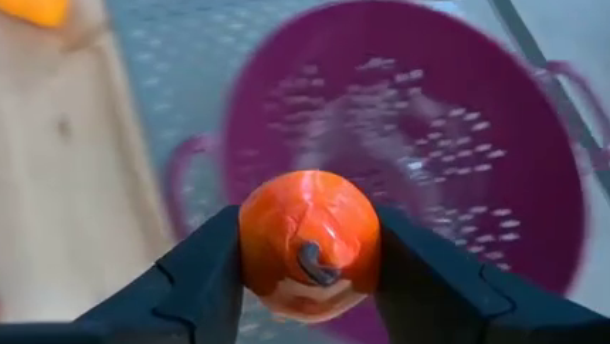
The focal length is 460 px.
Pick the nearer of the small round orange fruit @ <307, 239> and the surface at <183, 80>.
The small round orange fruit @ <307, 239>.
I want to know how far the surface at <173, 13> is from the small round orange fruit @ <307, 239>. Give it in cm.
21.6 cm.
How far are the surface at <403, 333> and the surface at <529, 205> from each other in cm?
15.9 cm.
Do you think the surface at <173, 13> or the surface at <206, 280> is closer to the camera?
The surface at <206, 280>.
